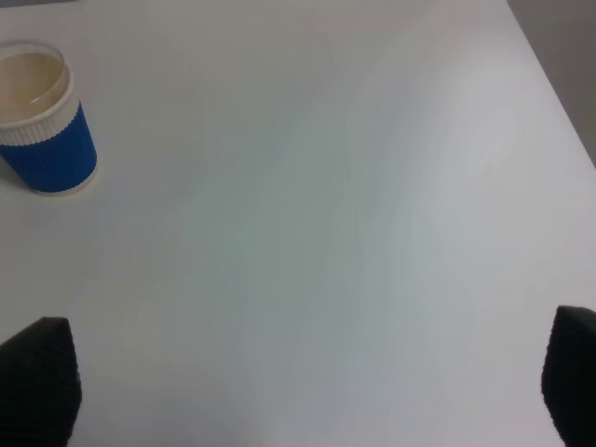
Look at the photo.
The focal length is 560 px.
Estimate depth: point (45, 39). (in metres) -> About 0.559 metres.
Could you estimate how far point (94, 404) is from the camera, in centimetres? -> About 34.4 centimetres.
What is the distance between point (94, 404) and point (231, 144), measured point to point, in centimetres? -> About 22.8 centimetres.
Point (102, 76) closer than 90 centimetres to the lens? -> Yes.
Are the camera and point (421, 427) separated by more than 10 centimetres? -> Yes.
